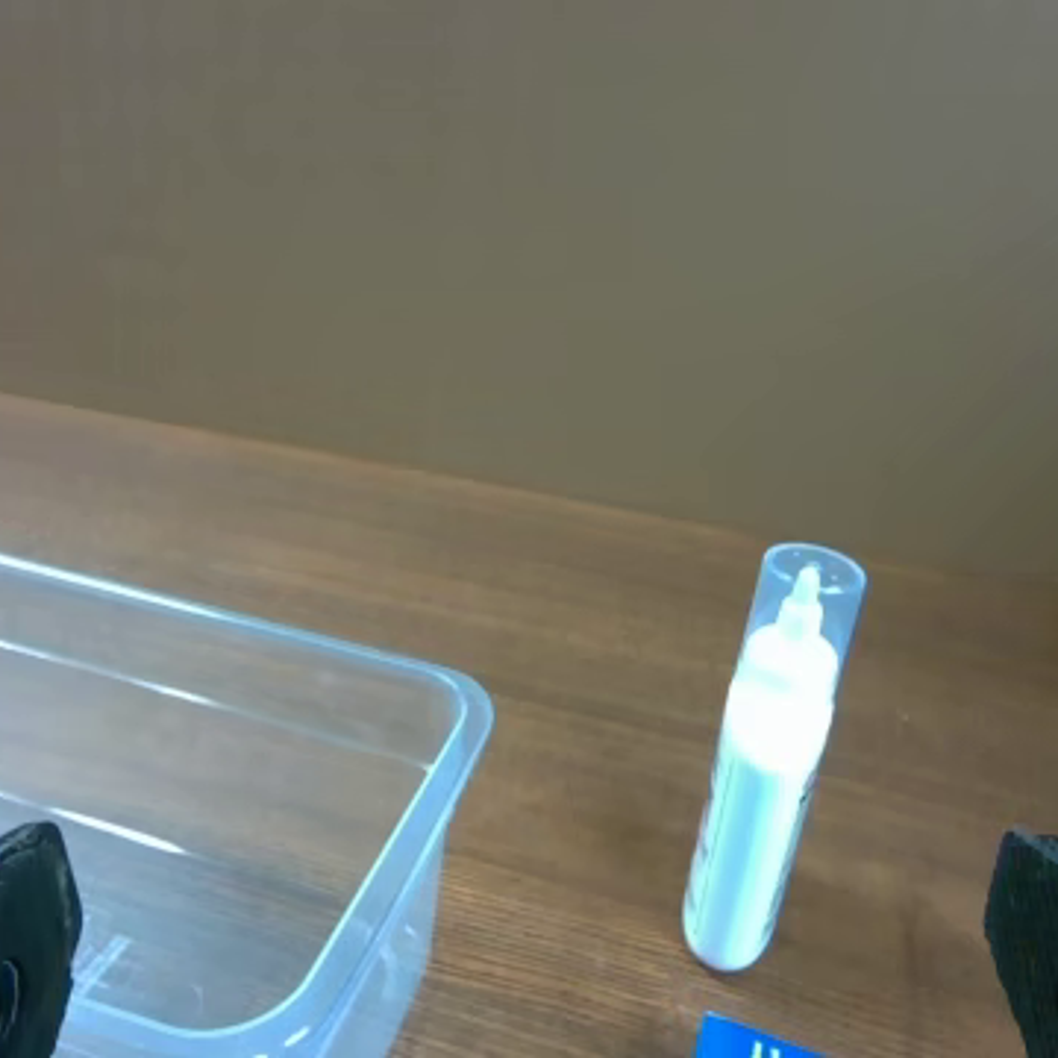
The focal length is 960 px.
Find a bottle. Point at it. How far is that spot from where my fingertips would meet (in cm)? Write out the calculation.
Where the fingertips would meet: pixel (556, 876), depth: about 9.5 cm
Bottle: pixel (806, 606), depth: about 27.0 cm
Ahead = object depth - fingertip depth = 27.0 - 9.5 = 17.5 cm
Right of the fingertips: about 7.0 cm
Down from the fingertips: about -1.2 cm
Total distance = sqrt(ahead^2 + right^2 + down^2) = sqrt(17.5^2 + 7.0^2 + (-1.2)^2) = 18.9 cm
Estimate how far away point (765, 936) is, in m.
0.305
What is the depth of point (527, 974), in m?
0.300
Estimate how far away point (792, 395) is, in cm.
57.0
